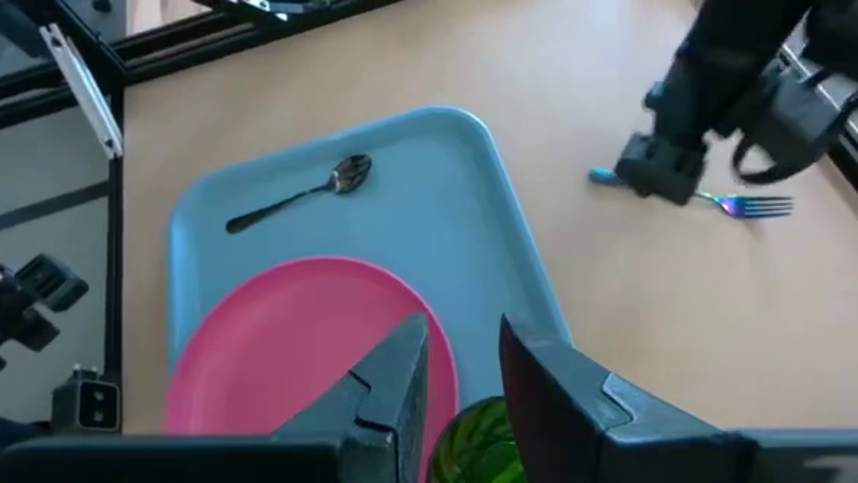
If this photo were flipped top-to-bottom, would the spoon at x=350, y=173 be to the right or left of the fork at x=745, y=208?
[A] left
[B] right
[A] left
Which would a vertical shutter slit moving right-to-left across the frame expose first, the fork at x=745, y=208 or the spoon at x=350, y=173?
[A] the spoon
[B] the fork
[B] the fork
